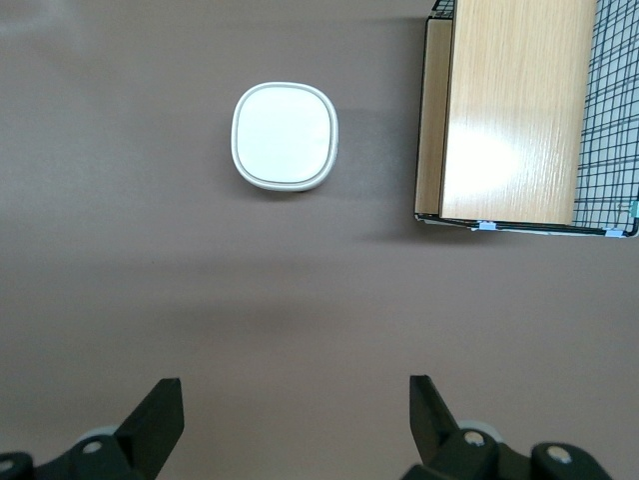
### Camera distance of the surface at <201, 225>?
621 mm

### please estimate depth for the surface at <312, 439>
650 mm

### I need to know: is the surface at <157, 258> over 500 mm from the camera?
yes

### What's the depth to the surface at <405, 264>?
620 mm

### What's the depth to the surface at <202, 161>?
612 mm

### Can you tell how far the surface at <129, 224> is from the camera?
624 mm

